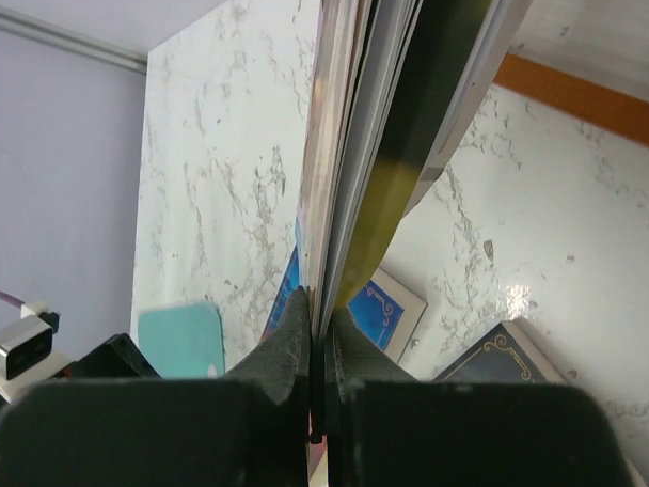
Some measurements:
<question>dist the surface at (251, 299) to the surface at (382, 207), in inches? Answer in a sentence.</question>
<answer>The real-world distance between the surface at (251, 299) and the surface at (382, 207) is approximately 17.1 in.</answer>
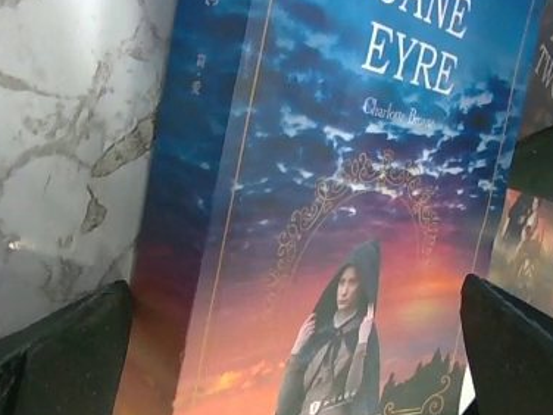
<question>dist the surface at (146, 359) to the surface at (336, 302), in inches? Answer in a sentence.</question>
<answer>The real-world distance between the surface at (146, 359) and the surface at (336, 302) is approximately 2.5 in.</answer>
